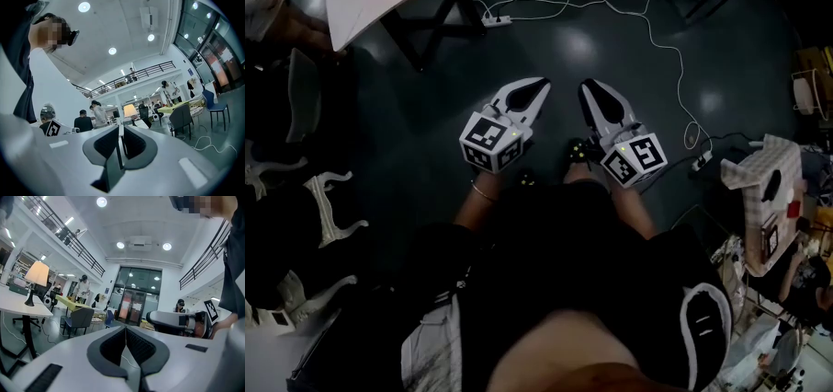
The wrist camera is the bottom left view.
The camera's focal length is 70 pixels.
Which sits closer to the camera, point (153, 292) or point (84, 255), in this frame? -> point (84, 255)
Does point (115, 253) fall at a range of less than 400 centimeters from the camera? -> no
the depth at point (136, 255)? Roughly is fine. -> approximately 491 centimeters
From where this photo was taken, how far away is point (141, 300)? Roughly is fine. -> approximately 455 centimeters
